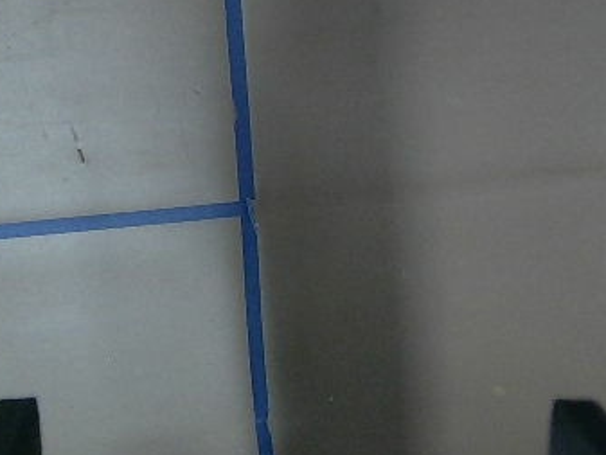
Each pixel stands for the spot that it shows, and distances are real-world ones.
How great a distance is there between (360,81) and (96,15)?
16.7cm

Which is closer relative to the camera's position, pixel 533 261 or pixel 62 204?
pixel 62 204

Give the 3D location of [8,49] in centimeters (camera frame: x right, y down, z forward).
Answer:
(-17.7, -10.6, 47.9)

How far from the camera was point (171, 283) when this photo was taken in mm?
544

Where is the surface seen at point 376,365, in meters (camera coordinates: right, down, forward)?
(0.049, 0.093, 0.585)

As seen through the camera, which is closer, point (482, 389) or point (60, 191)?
point (60, 191)

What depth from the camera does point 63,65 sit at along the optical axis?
1.600 feet

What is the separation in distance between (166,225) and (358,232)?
125mm

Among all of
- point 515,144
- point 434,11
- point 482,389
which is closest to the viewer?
point 434,11

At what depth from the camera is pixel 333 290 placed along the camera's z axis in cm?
56.2

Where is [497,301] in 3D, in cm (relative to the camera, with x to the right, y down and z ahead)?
(12.8, 4.8, 58.2)

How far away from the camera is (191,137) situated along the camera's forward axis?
514mm

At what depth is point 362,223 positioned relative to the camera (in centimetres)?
55.0

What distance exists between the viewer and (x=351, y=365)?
582 mm

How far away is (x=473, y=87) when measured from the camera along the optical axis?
1.741ft

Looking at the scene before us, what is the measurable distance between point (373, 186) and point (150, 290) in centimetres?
16.0

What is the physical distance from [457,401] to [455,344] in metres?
0.044

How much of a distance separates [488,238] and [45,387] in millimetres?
309

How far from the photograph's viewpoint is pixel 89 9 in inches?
18.86

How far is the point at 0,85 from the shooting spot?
485 mm

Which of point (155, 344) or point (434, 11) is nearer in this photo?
point (434, 11)

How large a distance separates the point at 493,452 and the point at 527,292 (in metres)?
0.121

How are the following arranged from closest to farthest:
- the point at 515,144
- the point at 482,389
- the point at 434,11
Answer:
the point at 434,11 → the point at 515,144 → the point at 482,389
